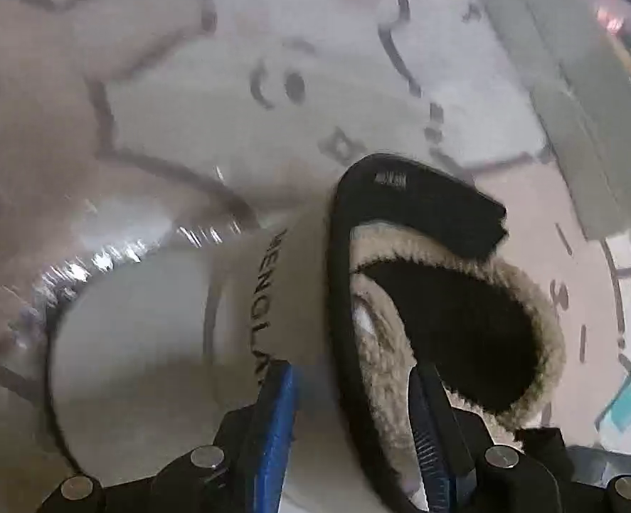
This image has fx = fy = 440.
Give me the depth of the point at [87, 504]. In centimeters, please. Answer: 6.1
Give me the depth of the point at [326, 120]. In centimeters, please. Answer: 28.0
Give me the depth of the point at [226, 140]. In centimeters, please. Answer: 25.6
